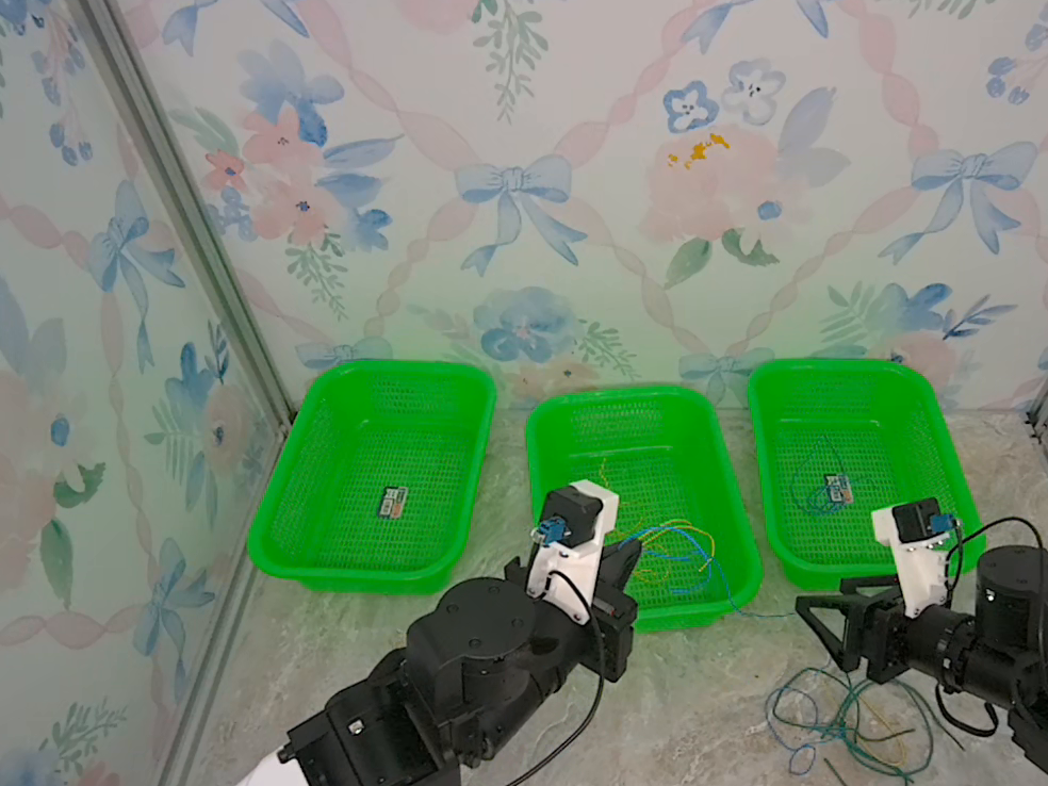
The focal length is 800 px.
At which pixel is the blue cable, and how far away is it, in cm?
(809, 478), 115.5 cm
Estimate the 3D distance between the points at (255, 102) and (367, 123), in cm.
12.4
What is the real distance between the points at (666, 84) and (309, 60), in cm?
39.2
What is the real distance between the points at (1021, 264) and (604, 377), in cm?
59.7
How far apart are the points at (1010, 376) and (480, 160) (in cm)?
83.7
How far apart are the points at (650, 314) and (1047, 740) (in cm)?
77.3
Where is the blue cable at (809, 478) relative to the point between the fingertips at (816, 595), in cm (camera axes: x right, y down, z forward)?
9.5, -11.8, 41.7
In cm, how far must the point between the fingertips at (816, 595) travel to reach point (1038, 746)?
23.6
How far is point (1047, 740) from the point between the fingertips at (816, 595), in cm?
24.1
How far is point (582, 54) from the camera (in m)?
0.87
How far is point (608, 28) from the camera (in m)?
0.85
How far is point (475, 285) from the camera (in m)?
1.09
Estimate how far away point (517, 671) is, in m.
0.46
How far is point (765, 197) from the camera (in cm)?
99.8
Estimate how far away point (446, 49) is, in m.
0.86
